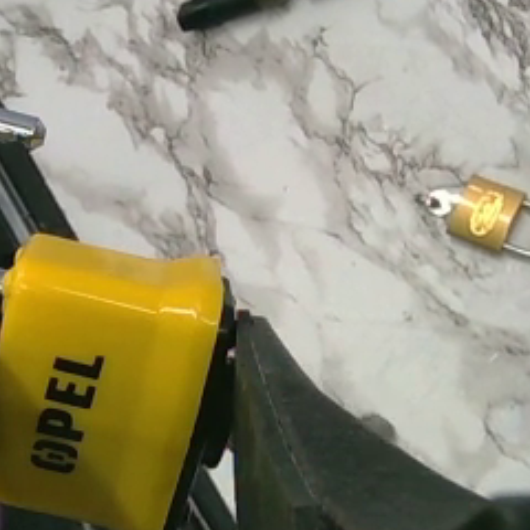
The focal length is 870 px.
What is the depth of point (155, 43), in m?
0.636
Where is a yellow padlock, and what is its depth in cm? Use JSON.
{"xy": [109, 334], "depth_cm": 13.4}
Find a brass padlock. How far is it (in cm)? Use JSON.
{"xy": [482, 213], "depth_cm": 47.6}
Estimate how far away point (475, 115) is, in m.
0.509
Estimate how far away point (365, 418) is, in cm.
48.6
